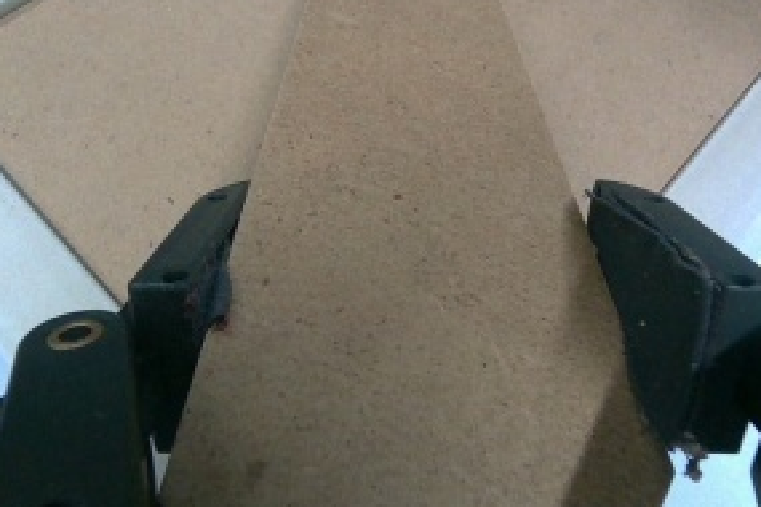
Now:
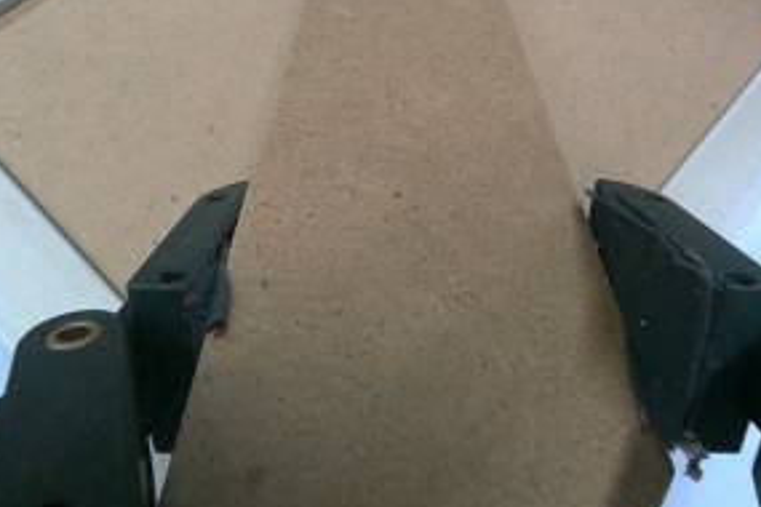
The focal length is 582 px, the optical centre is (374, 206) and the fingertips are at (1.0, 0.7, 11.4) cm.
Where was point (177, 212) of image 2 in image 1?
[175, 213]
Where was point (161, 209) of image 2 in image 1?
[156, 210]
